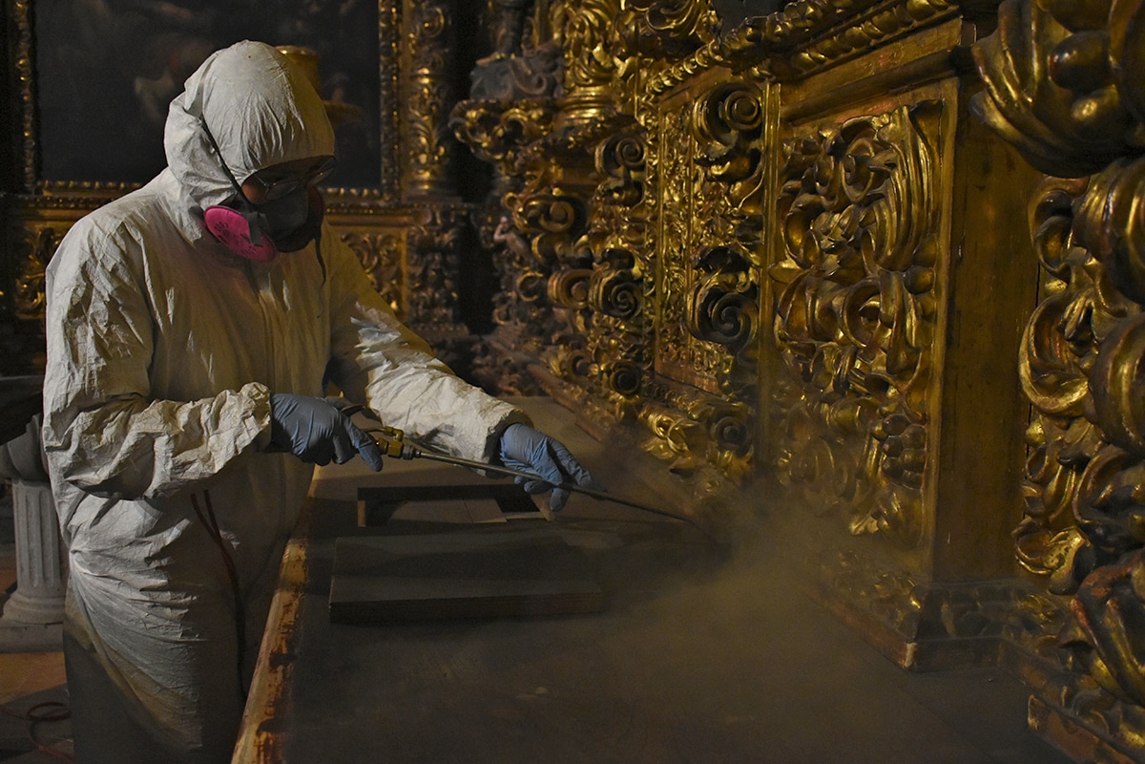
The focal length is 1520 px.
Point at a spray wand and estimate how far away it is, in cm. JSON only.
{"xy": [411, 452], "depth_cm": 242.7}
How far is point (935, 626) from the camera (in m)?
1.972
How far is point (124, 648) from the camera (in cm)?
254.5
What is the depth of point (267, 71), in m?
2.431
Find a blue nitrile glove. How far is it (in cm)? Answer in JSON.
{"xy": [319, 432], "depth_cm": 236.2}
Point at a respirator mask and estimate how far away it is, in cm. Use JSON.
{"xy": [270, 214], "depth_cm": 247.5}
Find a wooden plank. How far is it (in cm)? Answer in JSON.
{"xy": [458, 578], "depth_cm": 221.6}
